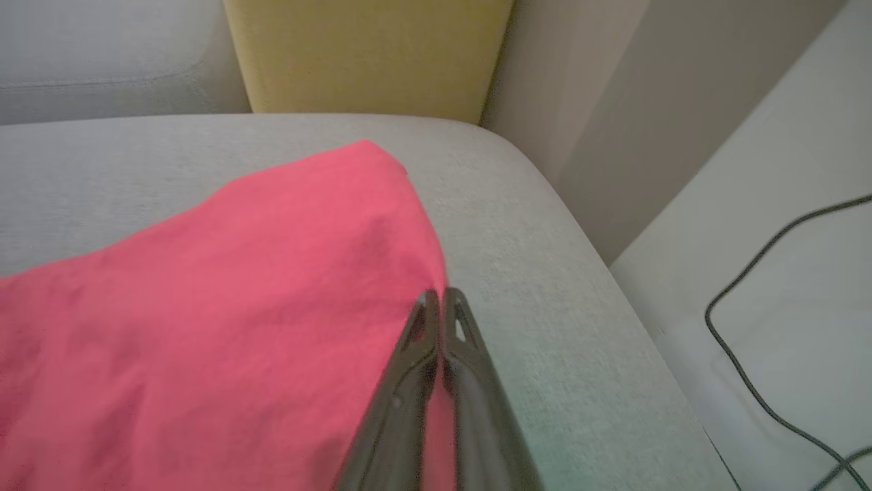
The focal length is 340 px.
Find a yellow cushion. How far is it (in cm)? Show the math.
Position in the image: (395, 56)
Endpoints: (240, 61), (495, 61)
Apparent size = 495 - 240 = 255 px
Actual size ~ 29.6 cm
Distance from the camera = focal length * actual size / apparent size = 340 * 29.6 / 255 = 39.5 cm
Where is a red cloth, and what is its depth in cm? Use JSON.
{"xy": [198, 339], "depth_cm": 14.9}
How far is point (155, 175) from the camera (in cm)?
22.9
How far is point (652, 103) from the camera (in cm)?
30.8
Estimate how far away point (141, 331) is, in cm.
15.0
